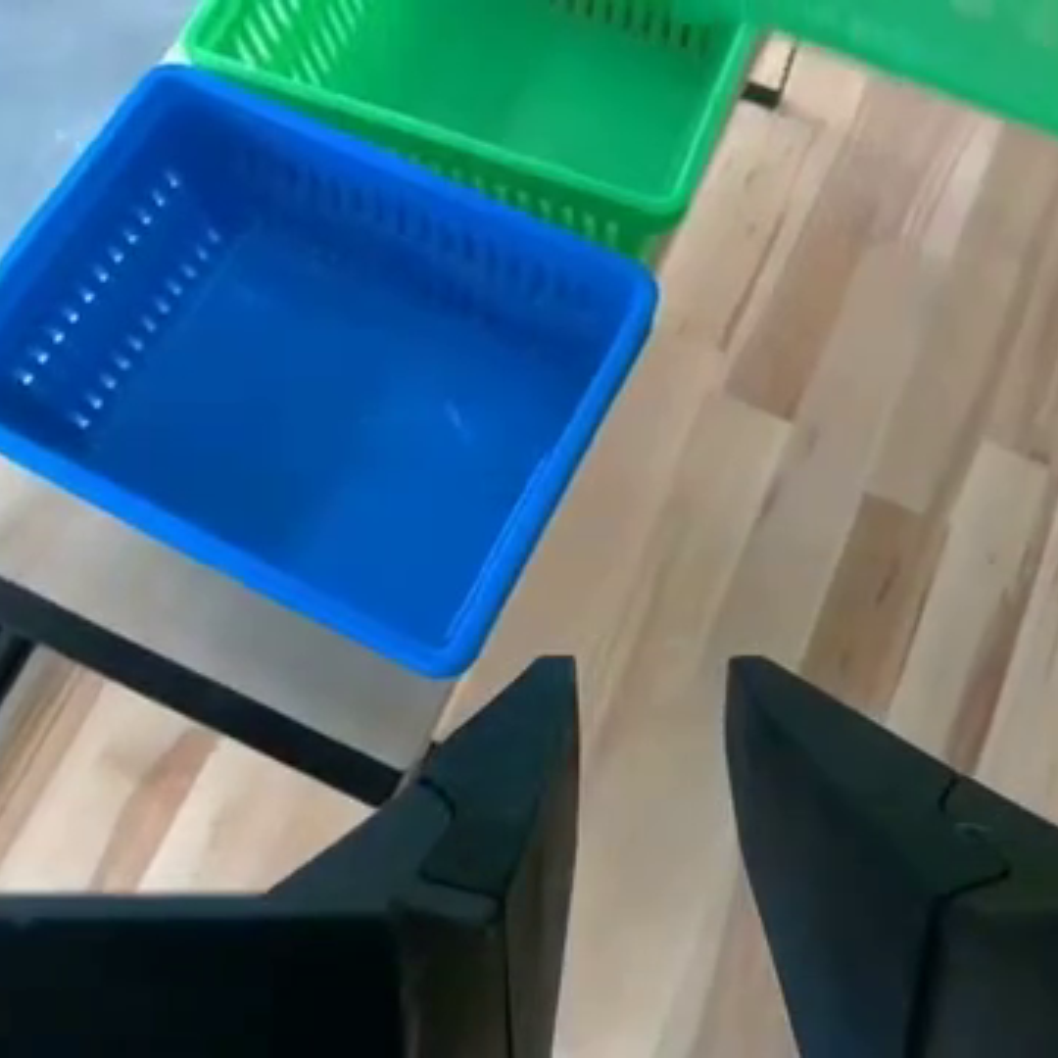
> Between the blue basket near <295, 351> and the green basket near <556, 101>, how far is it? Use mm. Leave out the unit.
136
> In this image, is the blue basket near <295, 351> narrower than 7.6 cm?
no
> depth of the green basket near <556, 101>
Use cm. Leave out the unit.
34
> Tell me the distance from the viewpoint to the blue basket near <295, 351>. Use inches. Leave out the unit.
12
